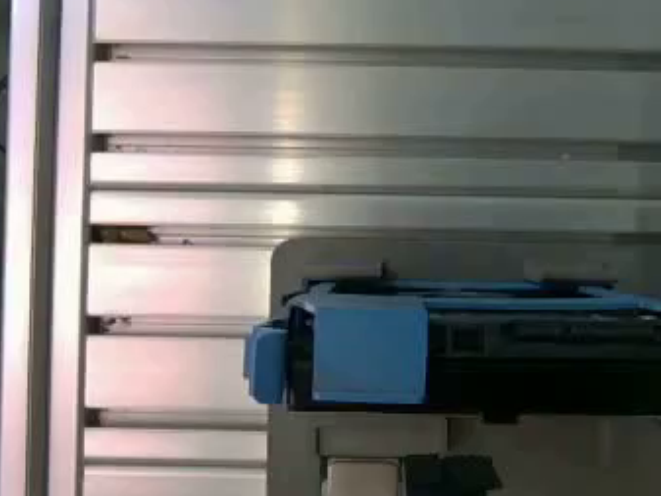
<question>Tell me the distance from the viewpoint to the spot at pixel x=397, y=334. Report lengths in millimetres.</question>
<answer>181 millimetres</answer>
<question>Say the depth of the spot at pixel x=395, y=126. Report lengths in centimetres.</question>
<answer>34 centimetres</answer>
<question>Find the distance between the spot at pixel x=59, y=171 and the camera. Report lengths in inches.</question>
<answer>14 inches</answer>
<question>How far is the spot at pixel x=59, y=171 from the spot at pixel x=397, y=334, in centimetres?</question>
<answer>22 centimetres</answer>
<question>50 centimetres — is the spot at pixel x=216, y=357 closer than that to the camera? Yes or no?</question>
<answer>yes</answer>
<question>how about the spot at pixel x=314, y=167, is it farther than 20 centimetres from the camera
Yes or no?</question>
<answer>yes</answer>
